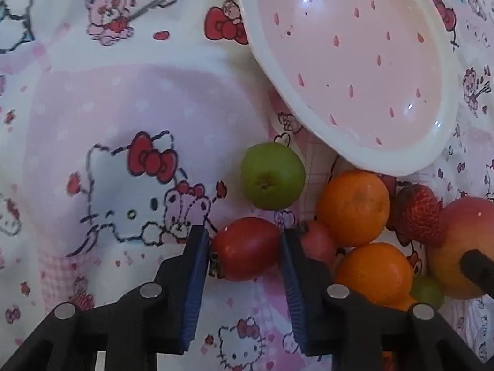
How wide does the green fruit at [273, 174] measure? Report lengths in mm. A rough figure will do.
28 millimeters
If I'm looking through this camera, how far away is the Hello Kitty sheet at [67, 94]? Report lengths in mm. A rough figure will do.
108 millimeters
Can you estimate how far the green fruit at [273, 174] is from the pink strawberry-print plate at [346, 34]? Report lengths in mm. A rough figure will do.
132 millimeters
